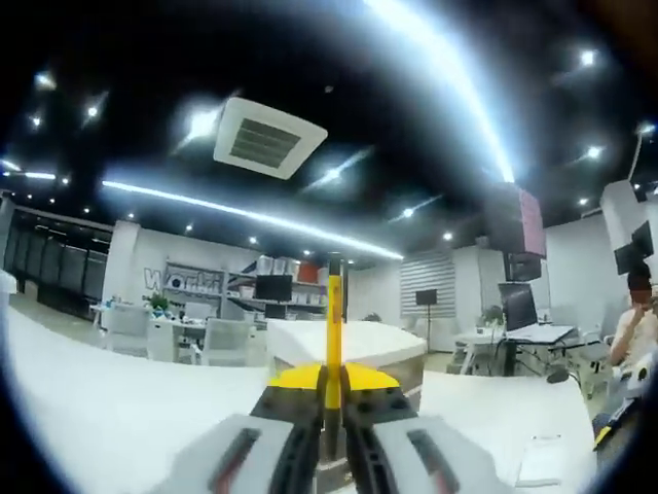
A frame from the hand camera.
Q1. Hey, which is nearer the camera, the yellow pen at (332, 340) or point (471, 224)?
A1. That's the yellow pen at (332, 340).

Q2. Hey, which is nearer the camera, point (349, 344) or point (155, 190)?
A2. That's point (349, 344).

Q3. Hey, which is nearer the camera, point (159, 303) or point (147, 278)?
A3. That's point (159, 303).

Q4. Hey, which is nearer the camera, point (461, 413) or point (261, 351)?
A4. That's point (461, 413).

